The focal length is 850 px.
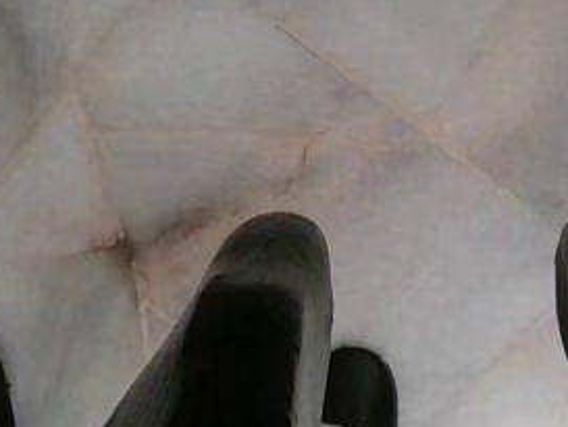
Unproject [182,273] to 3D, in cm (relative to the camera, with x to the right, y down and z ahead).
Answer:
(-8.0, 4.8, 67.1)

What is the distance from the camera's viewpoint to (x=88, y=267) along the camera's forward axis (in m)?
0.680

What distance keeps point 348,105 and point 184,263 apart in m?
0.181

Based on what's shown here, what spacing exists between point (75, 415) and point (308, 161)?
269 millimetres

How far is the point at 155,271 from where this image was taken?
673mm

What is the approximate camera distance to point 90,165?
27.16 inches

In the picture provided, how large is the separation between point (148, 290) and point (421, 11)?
0.313 metres

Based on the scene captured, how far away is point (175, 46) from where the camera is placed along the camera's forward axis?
2.272 feet

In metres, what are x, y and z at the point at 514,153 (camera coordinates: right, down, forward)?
(0.181, -0.047, 0.647)

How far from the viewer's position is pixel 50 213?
2.262 feet

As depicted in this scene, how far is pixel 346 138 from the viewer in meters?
0.666

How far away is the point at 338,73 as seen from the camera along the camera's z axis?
0.673m

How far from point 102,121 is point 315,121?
0.174 m

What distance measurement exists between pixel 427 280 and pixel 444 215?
2.04 inches

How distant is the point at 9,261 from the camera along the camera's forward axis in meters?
0.689

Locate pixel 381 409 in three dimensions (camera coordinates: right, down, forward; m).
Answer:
(0.072, 0.143, 0.612)

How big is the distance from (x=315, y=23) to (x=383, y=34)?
0.057 metres

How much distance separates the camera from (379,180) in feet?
2.161
